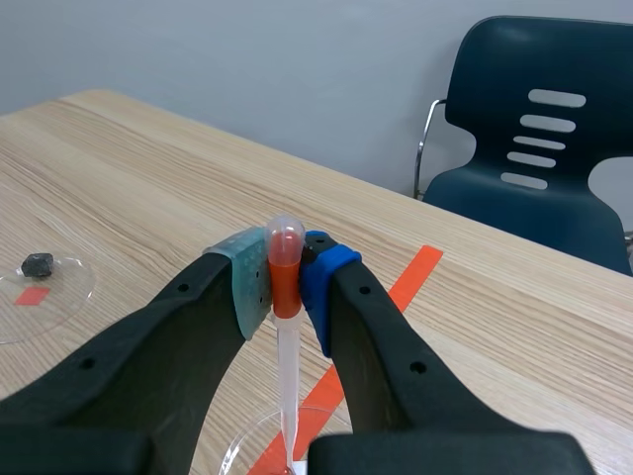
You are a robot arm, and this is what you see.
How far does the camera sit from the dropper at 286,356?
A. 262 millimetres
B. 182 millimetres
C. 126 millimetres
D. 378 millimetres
C
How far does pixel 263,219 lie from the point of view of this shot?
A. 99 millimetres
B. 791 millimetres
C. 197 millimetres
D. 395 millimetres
D
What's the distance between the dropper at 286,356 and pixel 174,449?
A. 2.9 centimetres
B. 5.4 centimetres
B
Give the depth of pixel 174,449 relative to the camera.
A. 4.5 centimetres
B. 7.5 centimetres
B
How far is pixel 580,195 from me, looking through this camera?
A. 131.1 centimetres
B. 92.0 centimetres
B
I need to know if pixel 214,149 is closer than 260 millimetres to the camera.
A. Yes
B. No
B
